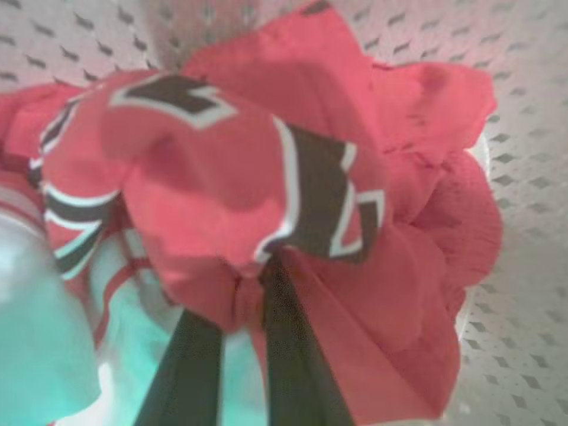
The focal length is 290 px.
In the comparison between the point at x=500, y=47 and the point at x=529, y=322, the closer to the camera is the point at x=500, y=47.
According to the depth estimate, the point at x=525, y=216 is 22.6 centimetres from the camera.
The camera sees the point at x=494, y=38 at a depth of 18.8 centimetres.
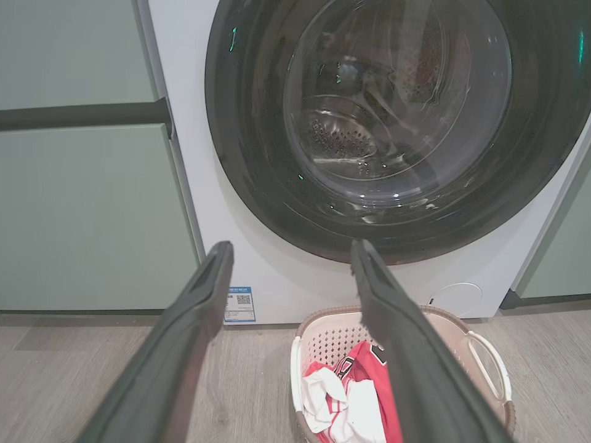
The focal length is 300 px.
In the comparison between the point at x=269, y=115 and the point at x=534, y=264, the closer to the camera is the point at x=269, y=115.
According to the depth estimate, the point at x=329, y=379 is 51.8 centimetres from the camera.
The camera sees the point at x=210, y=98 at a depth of 37.1 centimetres.
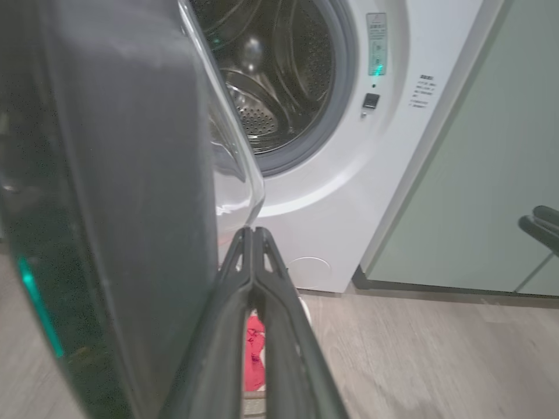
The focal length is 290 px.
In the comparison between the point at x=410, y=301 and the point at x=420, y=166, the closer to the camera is the point at x=420, y=166.
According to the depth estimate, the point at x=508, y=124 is 48.1 centimetres from the camera.
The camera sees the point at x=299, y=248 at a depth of 64.1 centimetres.
